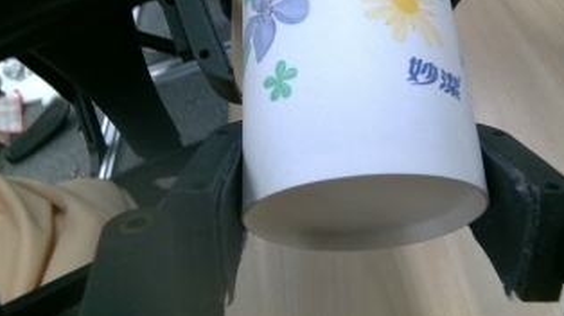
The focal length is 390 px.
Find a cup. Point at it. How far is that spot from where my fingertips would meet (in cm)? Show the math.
Where the fingertips would meet: at (351, 147), depth ≈ 11.2 cm
Cup: at (354, 90), depth ≈ 6.7 cm
Forward = object depth − fingertip depth = 6.7 − 11.2 = -4.5 cm
Right of the fingertips ≈ -0.3 cm
Down from the fingertips ≈ -1.2 cm
Straight-line distance = √(forward² + right² + down²) = √((-4.5)² + (-0.3)² + (-1.2)²) = 4.7 cm
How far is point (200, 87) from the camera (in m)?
1.28
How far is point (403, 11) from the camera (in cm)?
7.3
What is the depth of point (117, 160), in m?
1.18
